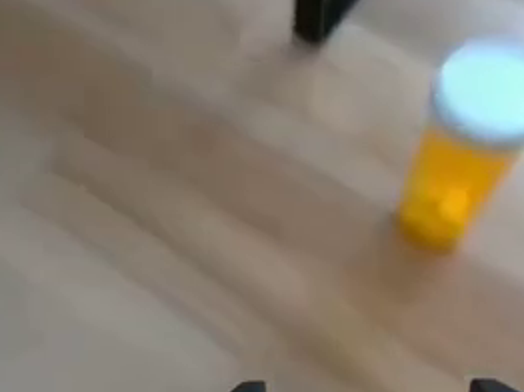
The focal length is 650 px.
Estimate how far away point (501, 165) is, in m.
0.154
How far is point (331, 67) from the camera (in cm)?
22.6
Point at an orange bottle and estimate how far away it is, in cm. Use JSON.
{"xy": [469, 145], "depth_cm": 14.5}
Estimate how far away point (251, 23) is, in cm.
23.0
